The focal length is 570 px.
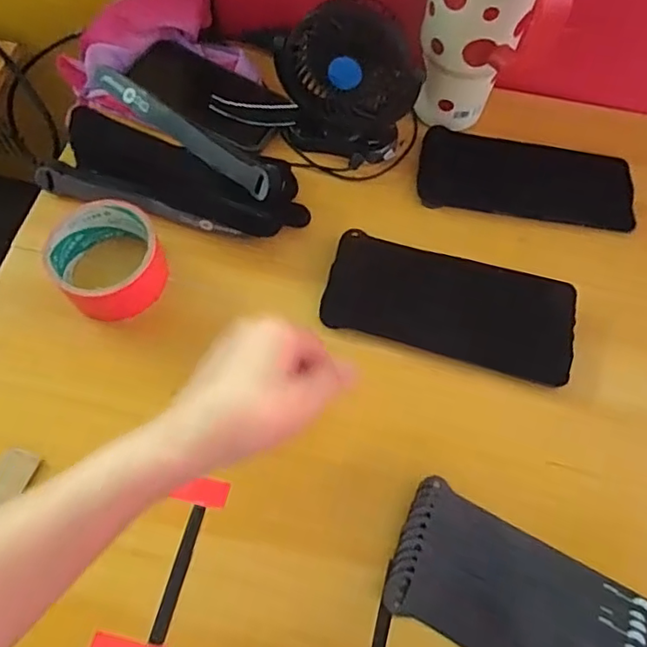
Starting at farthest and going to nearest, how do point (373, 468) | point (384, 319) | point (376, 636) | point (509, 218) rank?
point (509, 218) → point (384, 319) → point (373, 468) → point (376, 636)

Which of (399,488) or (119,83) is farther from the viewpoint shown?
(119,83)

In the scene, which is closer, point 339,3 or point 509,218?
point 339,3

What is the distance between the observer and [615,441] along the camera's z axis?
441 millimetres

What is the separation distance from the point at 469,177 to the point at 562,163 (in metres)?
0.094

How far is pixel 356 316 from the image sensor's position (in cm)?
47.1

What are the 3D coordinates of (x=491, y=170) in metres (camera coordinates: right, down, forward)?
(0.158, -0.146, 0.523)

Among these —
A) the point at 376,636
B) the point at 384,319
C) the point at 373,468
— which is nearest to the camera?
the point at 376,636

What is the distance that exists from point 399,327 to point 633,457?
0.198 meters

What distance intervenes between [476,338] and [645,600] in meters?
0.204

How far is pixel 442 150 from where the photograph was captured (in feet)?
1.712

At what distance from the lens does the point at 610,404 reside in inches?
17.86

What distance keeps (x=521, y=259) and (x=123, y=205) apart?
344 mm

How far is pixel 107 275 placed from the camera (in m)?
0.493

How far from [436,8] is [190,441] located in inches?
15.44

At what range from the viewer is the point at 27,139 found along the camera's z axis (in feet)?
2.436

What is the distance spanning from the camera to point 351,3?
0.445 metres

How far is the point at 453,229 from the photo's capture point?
0.513 metres

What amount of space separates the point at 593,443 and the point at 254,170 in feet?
1.109

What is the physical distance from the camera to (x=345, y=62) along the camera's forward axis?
446mm

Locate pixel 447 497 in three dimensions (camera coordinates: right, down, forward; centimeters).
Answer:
(8.7, 12.0, 41.2)

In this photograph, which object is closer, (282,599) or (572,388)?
(282,599)

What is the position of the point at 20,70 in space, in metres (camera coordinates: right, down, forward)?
(-0.378, -0.319, 0.674)
